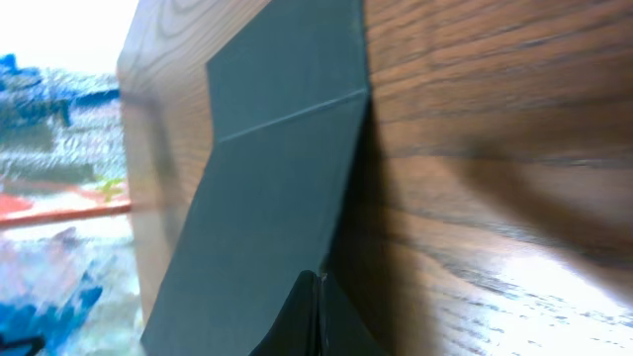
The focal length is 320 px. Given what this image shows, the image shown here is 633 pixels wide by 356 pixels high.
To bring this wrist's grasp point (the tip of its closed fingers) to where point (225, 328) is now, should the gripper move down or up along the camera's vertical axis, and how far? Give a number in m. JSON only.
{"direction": "down", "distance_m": 0.047}

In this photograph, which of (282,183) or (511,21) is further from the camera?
(282,183)

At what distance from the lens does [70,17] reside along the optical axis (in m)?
0.692

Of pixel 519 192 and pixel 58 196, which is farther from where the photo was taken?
pixel 58 196

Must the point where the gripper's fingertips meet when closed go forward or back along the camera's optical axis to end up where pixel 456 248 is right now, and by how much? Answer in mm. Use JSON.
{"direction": "forward", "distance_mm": 23}

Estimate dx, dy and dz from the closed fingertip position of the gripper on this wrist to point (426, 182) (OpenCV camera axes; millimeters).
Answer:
(44, -33, 30)

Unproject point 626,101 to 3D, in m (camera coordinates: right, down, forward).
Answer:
(0.077, -0.018, 0.078)

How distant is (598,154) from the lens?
8.3 cm

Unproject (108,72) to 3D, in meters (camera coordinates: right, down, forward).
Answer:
(-0.544, -0.275, 0.843)

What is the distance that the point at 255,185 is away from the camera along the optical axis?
0.209 meters

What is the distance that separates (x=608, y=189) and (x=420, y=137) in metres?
0.058

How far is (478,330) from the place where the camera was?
4.47 inches

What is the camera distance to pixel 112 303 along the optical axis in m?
0.885

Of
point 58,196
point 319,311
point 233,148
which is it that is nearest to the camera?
point 319,311

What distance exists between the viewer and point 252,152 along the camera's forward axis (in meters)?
0.228

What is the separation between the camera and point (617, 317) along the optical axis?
8.3 centimetres

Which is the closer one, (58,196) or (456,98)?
(456,98)

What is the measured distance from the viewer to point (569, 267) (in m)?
0.090

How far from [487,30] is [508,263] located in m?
0.076

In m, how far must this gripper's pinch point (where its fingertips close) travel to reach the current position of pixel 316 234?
0.057

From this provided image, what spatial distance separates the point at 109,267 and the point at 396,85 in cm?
100.2

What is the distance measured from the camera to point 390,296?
14.6 cm

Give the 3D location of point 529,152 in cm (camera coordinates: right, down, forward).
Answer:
(6.5, -0.7, 9.6)

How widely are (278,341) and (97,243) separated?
100.7 centimetres

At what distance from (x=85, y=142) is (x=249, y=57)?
82.3 centimetres

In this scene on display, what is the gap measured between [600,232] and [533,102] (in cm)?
4.0

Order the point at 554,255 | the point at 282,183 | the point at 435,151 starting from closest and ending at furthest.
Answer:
the point at 554,255
the point at 435,151
the point at 282,183
